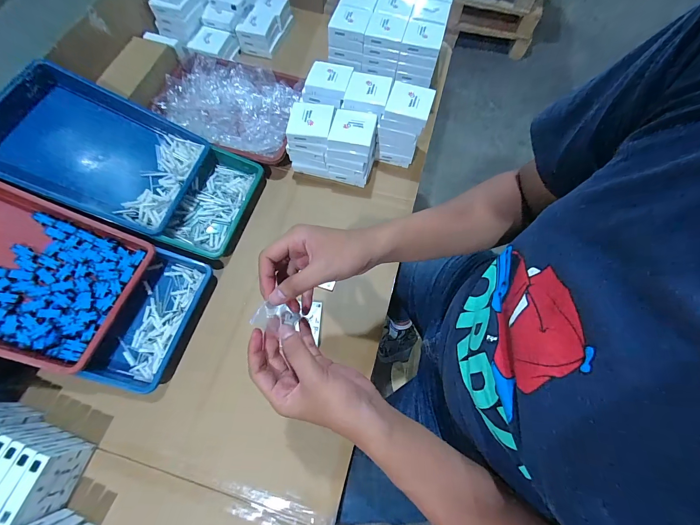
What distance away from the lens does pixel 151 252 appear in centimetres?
54.9

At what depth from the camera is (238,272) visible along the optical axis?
0.62 meters

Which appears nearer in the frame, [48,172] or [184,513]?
[184,513]

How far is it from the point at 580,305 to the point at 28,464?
2.233 ft

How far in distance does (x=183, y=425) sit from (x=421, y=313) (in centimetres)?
46.9

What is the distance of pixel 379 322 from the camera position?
22.07 inches

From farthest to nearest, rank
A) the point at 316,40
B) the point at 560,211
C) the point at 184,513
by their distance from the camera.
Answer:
the point at 316,40 → the point at 184,513 → the point at 560,211

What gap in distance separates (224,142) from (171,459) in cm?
63.1

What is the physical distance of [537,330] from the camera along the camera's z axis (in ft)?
0.79

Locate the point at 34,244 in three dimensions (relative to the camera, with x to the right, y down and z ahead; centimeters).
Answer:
(-53.0, -2.9, 49.3)

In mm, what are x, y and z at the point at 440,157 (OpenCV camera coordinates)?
(522, -607, 1706)

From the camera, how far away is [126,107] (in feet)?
1.95

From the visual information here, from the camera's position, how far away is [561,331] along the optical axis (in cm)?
22.5

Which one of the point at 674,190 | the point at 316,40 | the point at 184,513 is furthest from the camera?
the point at 316,40

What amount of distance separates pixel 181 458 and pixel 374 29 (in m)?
0.92

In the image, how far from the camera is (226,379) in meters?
0.56

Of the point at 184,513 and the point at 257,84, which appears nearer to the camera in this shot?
the point at 184,513

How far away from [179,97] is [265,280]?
64.9 centimetres

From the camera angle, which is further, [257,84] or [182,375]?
[257,84]

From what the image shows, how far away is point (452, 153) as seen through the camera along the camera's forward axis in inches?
67.52

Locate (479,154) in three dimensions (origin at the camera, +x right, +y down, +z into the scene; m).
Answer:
(0.762, -0.637, 1.736)

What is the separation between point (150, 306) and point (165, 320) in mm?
39

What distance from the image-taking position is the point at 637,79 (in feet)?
0.76
